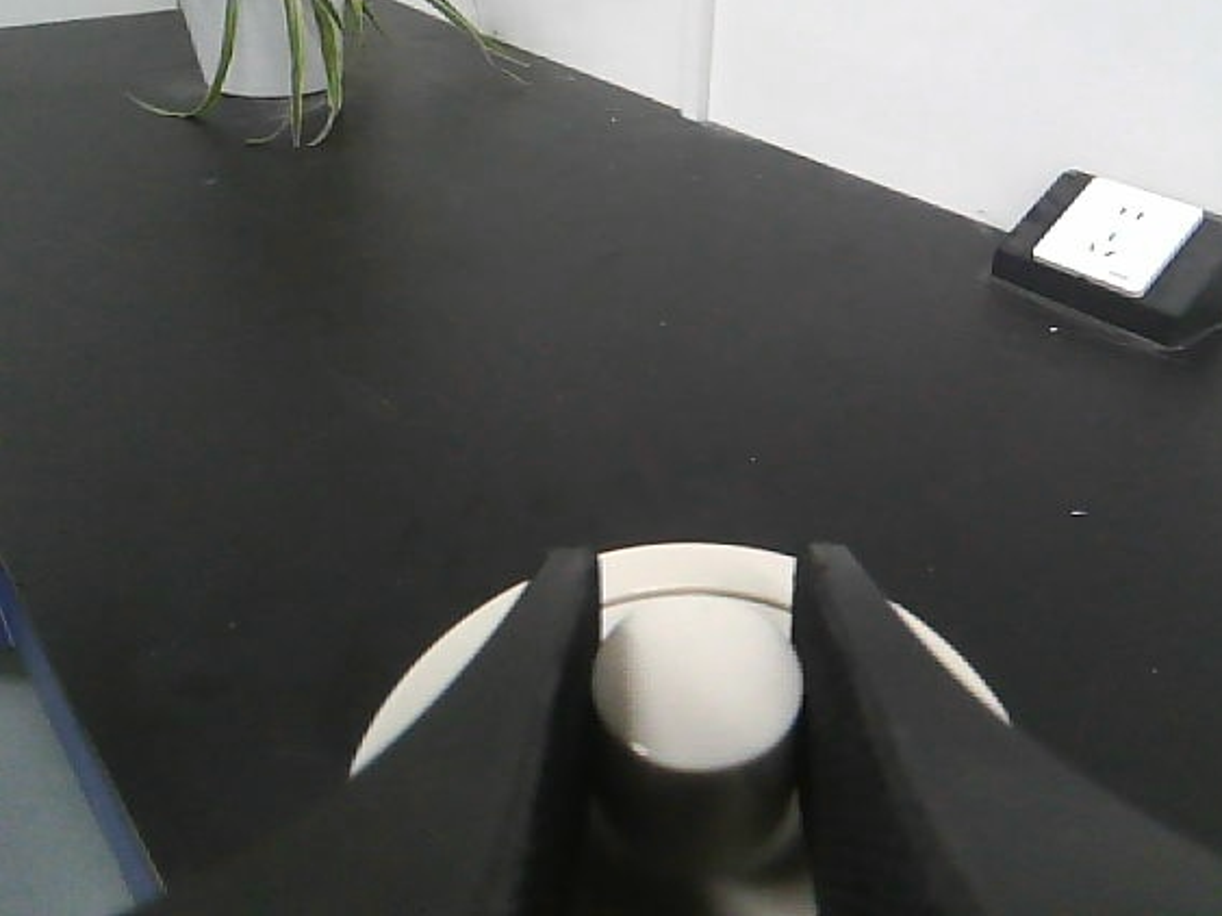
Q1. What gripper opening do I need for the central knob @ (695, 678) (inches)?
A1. It's about 0.7 in across.

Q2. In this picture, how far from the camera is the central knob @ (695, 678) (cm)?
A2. 11.0 cm, roughly.

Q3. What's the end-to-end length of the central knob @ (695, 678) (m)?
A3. Roughly 0.028 m at its longest.

